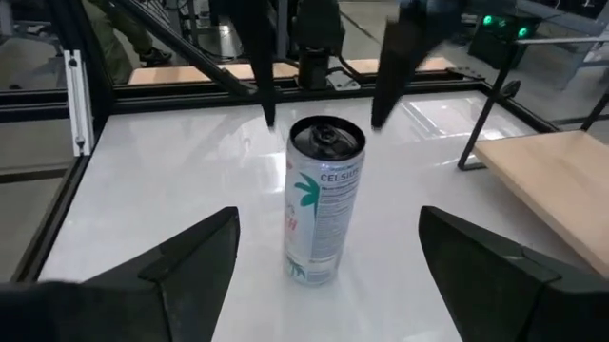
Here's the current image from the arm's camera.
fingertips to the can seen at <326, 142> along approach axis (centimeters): 11.2
